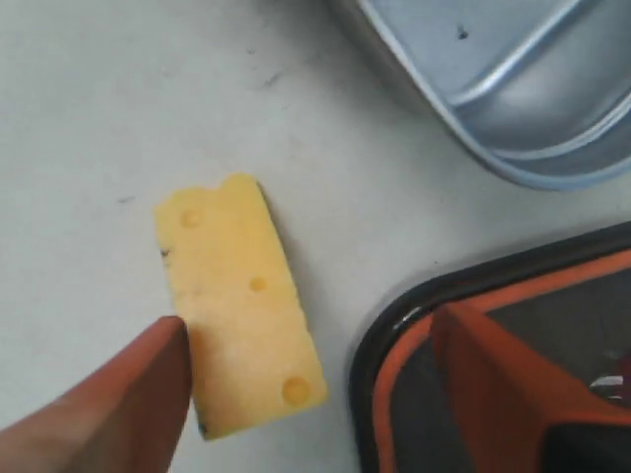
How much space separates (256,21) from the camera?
0.14 meters

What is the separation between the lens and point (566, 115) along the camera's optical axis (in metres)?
0.17

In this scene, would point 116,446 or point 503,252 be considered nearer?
point 116,446

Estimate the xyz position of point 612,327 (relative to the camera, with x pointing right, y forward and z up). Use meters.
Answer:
(0.126, 0.206, -0.047)

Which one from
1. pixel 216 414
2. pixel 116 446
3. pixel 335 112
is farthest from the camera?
pixel 335 112

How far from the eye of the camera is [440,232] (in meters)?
0.18

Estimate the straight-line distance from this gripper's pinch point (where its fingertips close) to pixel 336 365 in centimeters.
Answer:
6.4

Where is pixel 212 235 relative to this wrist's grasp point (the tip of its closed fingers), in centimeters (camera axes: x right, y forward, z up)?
(-2.9, 1.3, 2.8)

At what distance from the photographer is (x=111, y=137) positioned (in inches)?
5.59

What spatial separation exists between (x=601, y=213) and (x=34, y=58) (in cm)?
20.0

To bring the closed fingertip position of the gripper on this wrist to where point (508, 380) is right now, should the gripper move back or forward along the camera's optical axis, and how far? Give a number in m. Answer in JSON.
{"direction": "back", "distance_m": 0.034}

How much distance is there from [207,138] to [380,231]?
6.7cm

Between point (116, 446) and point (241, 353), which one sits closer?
point (116, 446)

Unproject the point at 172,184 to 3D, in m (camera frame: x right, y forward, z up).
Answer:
(-0.044, 0.150, 0.010)

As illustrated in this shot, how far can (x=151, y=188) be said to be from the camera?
149mm

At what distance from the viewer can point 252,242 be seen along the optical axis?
0.439 feet

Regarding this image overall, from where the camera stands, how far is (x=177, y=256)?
130 millimetres

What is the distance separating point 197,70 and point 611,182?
0.16 metres

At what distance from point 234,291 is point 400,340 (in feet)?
0.23

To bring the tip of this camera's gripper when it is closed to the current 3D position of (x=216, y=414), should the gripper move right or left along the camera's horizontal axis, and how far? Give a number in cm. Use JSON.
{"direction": "left", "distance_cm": 2.5}

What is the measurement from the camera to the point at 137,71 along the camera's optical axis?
139 mm

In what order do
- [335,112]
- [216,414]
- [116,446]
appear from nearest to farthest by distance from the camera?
[116,446] → [216,414] → [335,112]

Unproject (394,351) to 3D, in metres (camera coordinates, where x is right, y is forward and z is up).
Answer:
(0.028, 0.171, -0.047)

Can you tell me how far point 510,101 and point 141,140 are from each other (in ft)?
0.40

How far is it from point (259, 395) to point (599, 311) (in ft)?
0.51

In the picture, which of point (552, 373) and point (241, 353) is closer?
point (552, 373)

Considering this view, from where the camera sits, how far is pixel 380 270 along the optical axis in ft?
0.57
